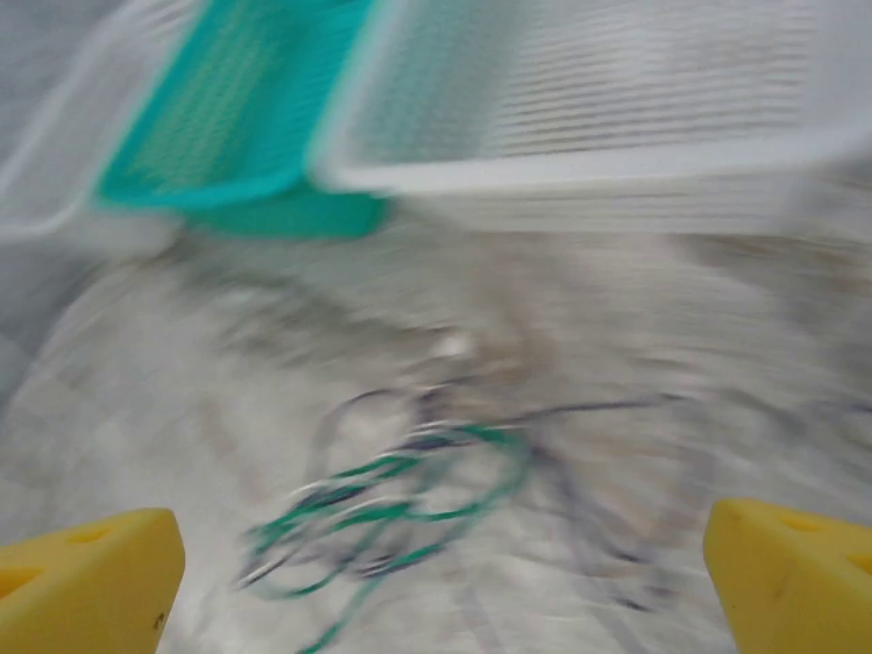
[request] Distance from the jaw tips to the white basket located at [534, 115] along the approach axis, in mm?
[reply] around 326 millimeters
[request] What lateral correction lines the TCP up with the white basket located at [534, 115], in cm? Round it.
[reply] 7 centimeters to the right
